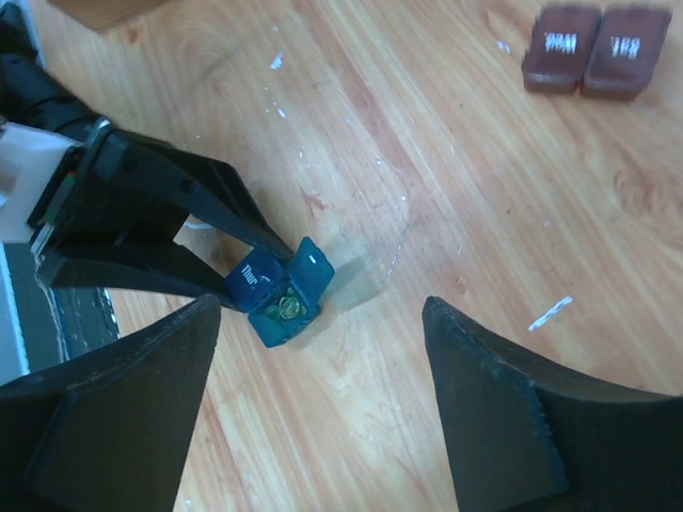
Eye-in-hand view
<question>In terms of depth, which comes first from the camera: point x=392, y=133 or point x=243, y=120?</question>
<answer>Point x=392, y=133 is closest.</answer>
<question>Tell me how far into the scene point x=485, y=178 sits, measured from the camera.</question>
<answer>Approximately 23.8cm.</answer>
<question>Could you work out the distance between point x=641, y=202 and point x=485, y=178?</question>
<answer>The distance is about 7.7cm.</answer>
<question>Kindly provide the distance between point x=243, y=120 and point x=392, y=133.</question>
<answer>Somewhere around 12.1cm.</answer>
